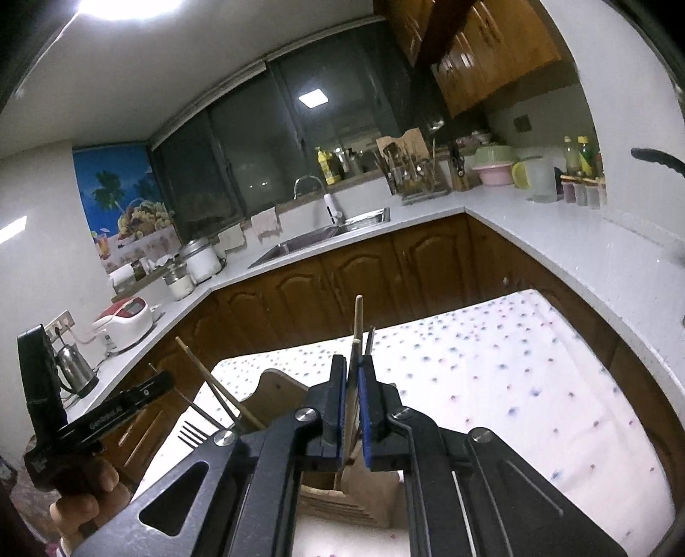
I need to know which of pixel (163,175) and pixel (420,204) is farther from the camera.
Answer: Pixel (163,175)
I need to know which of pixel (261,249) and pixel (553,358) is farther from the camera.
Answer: Pixel (261,249)
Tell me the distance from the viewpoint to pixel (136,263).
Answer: 1.40 m
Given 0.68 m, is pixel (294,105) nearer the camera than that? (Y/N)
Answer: N
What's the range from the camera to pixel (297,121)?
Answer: 1.59 m
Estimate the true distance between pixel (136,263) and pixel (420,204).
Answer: 1.91 m
